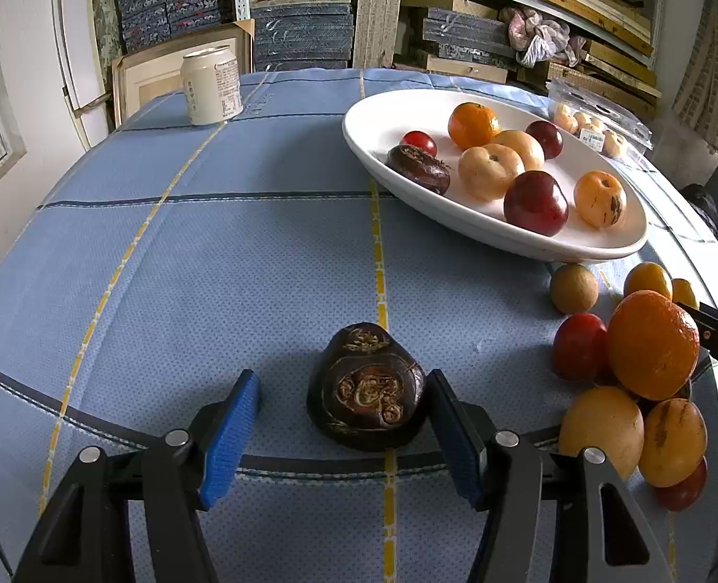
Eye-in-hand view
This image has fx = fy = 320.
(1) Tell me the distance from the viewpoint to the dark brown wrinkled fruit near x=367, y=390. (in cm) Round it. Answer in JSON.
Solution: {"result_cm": 10}
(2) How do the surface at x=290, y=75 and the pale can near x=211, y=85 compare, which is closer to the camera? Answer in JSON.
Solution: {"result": "pale can near x=211, y=85"}
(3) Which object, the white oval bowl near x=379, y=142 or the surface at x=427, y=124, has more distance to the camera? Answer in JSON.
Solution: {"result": "surface at x=427, y=124"}
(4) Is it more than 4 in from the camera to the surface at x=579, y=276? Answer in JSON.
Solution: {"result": true}
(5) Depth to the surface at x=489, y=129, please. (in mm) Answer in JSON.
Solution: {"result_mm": 218}
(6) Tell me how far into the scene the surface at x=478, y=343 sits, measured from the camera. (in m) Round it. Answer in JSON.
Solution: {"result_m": 0.14}
